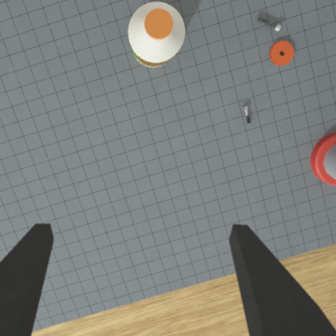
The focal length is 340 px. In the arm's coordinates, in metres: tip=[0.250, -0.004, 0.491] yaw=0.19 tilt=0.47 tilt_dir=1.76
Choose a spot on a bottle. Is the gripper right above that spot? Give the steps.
Bottle: at (156, 30)
Spot straight below the gripper: (142, 120)
Gap right in the image ≈ 0.013 m
Gap up in the image ≈ 0.113 m
Image right, in the arm's axes = (cos(yaw), sin(yaw)) = (cos(0.19), sin(0.19)) = (0.982, 0.189)
Image up, in the arm's axes = (-sin(yaw), cos(yaw)) = (-0.189, 0.982)
Move = gap right × image right + gap up × image up = 0.013 × (0.982, 0.189) + 0.113 × (-0.189, 0.982) = (-0.009, 0.113) m
Goal = tip + move = (0.250, -0.004) + (-0.009, 0.113) = (0.241, 0.109) m
Length of the move = √((-0.009)² + 0.113²) = 0.113 m
Lined up (within 0.02 m)? 0.113 ≥ 0.02, so no
